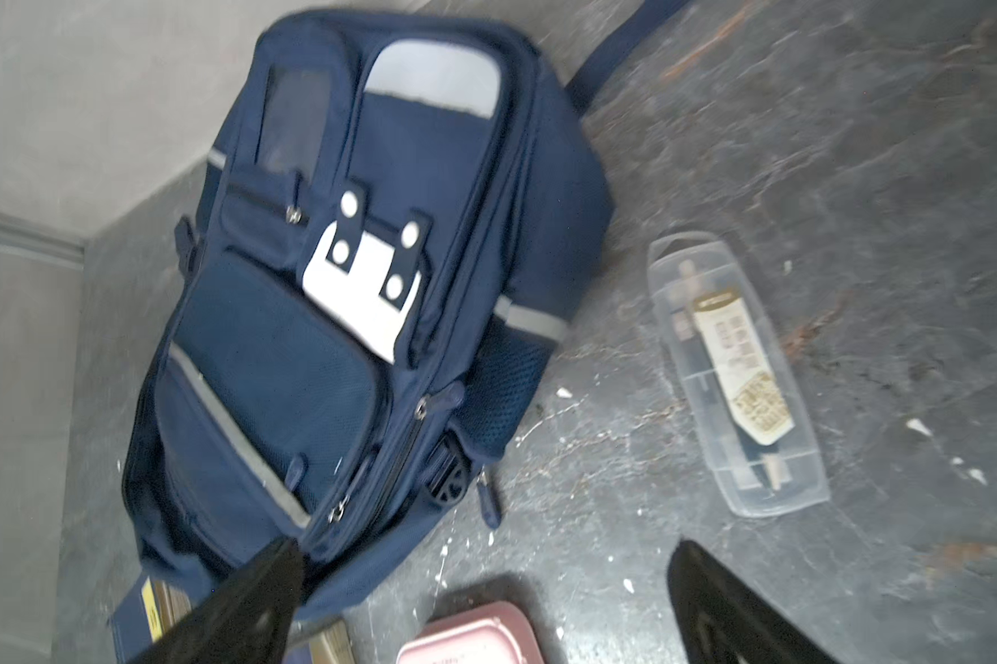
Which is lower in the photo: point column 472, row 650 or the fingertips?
Point column 472, row 650.
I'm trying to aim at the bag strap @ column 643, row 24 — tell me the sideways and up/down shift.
Right 10.5cm / up 14.8cm.
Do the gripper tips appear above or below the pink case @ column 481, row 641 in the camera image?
Above.
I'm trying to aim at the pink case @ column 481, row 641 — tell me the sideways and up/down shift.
Left 0.1cm / down 15.1cm.
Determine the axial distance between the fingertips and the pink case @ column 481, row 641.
5.8cm.
